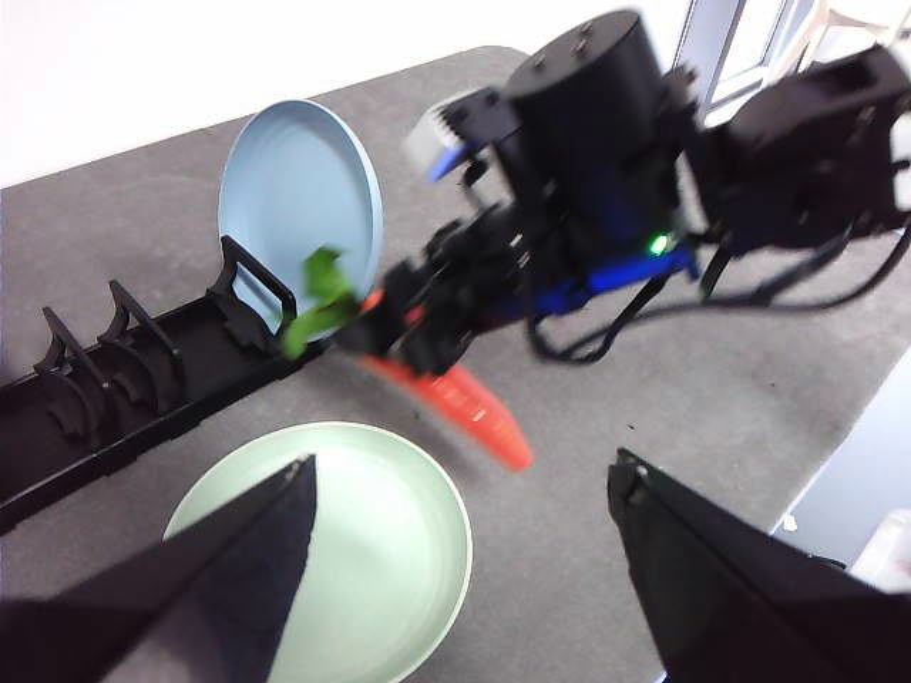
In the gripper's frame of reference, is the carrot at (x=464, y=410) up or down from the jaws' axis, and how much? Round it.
0.14 metres down.
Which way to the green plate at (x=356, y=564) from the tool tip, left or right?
Left.
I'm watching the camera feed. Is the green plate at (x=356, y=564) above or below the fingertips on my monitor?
Below.
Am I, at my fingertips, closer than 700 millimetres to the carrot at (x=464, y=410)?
Yes.
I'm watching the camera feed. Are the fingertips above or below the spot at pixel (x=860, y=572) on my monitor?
Above.
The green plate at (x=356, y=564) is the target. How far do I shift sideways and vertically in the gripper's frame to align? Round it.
0.07 metres left and 0.22 metres down.
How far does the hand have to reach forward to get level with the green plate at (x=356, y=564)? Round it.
0.24 metres.
